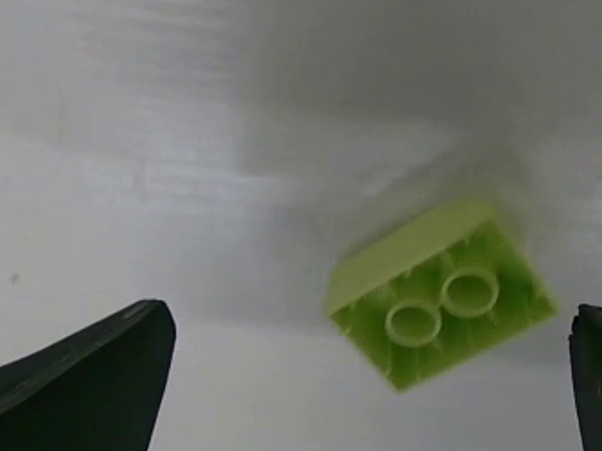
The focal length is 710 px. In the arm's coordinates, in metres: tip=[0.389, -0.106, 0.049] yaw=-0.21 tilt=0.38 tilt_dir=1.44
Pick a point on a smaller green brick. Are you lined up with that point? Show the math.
Smaller green brick: at (446, 288)
Going straight down, the gripper lands at: (365, 272)
Gap right in the picture ≈ 0.019 m
Gap up in the picture ≈ -0.002 m
Picture right, in the arm's axes = (cos(yaw), sin(yaw)) = (cos(-0.21), sin(-0.21)) = (0.978, -0.208)
Picture up, in the arm's axes = (-sin(yaw), cos(yaw)) = (0.208, 0.978)
Move = gap right × picture right + gap up × picture up = 0.019 × (0.978, -0.208) + (-0.002) × (0.208, 0.978) = (0.018, -0.006) m
New position = tip + move = (0.389, -0.106) + (0.018, -0.006) = (0.407, -0.112) m
Length of the move = √(0.018² + (-0.006)²) = 0.019 m
Lined up (within 0.02 m)? 0.019 < 0.02, so yes
